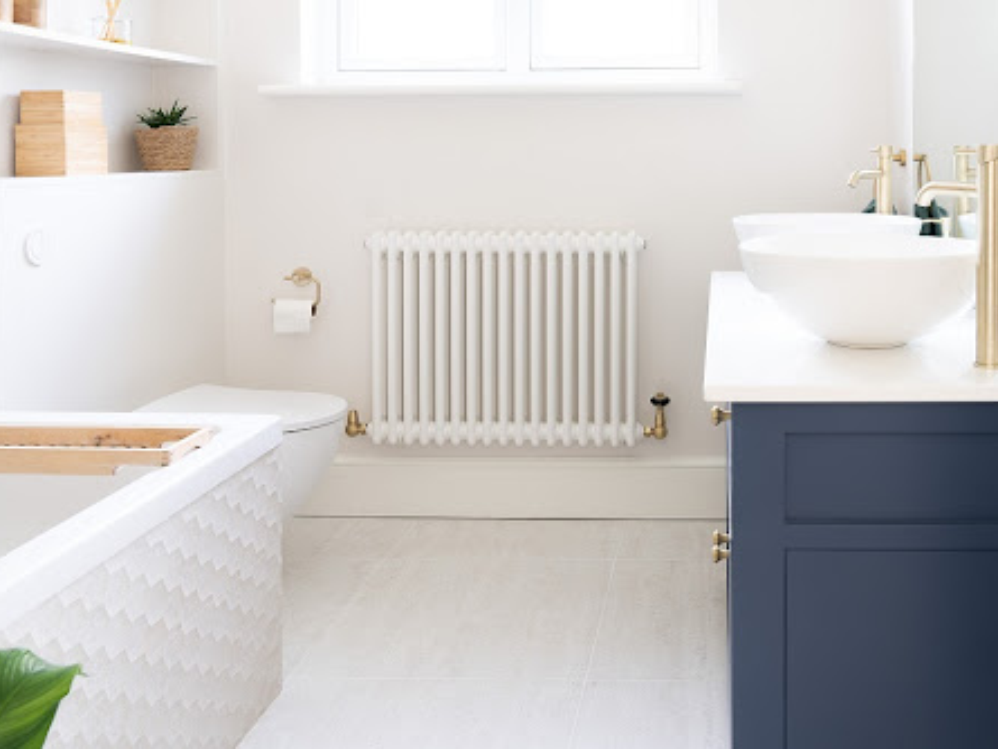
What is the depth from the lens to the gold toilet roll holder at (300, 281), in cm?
410.2
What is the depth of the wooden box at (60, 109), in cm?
321.1
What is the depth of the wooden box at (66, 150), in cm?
320.9
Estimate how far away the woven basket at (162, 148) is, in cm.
385.5
